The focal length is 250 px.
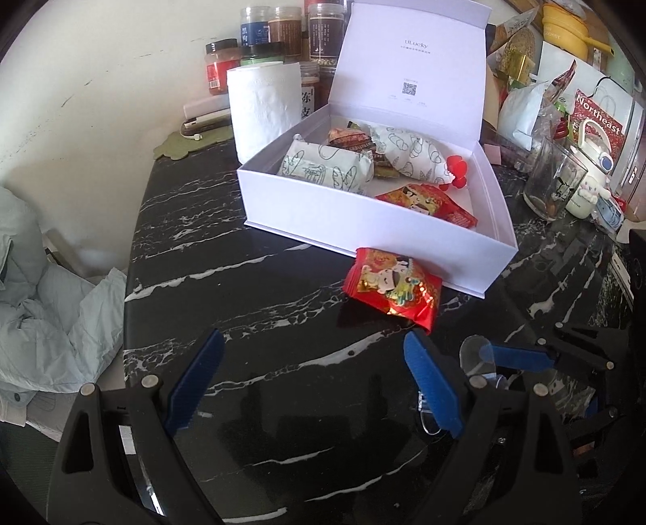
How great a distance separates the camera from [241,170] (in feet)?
0.59

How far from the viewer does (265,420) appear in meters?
0.12

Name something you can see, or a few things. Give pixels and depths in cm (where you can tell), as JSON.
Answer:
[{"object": "grey jacket", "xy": [40, 303]}, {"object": "open white box", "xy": [363, 225], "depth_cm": 17.5}, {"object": "red snack packet", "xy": [393, 286], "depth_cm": 15.1}, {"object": "toilet roll", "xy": [265, 108], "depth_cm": 23.4}, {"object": "glass", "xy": [553, 181]}]

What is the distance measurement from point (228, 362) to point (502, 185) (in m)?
0.42

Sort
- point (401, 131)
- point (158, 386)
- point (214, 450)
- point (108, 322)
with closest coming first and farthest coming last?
point (158, 386)
point (214, 450)
point (401, 131)
point (108, 322)

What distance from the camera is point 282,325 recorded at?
0.536ft

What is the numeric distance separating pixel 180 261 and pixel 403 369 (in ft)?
0.65

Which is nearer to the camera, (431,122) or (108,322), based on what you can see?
(431,122)

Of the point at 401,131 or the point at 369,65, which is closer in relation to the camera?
the point at 401,131

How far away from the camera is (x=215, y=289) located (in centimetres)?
18.1

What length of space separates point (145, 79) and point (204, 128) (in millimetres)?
186

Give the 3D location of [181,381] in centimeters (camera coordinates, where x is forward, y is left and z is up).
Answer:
(6.8, 4.6, -4.2)

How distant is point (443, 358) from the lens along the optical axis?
84 millimetres

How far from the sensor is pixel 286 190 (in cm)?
17.8

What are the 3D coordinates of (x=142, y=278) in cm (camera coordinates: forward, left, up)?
(18.6, 15.7, -1.8)

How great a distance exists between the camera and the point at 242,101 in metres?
0.23

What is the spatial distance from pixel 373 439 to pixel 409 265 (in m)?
0.12

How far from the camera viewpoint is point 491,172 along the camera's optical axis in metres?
0.20
